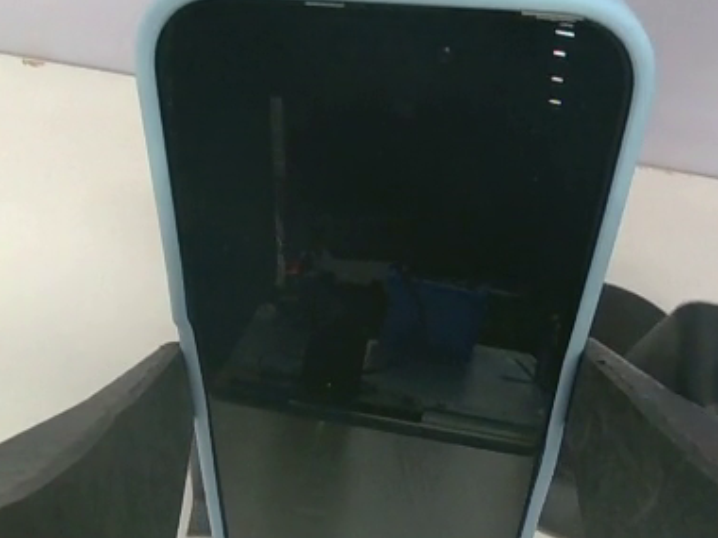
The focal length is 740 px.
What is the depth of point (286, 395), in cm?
14.1
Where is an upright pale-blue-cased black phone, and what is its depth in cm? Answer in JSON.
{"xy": [388, 246], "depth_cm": 12.1}
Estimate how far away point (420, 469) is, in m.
0.15
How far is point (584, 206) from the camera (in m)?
0.11
